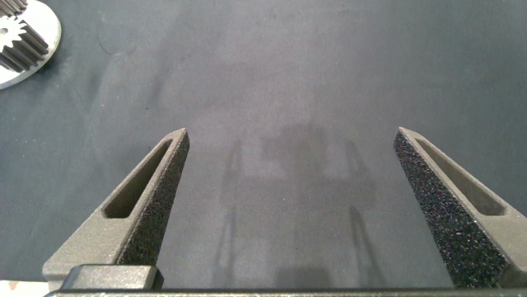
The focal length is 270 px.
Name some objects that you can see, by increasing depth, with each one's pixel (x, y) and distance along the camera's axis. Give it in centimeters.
1. metal gear: [21, 48]; 27.0 cm
2. round silver metal plate: [38, 15]; 32.5 cm

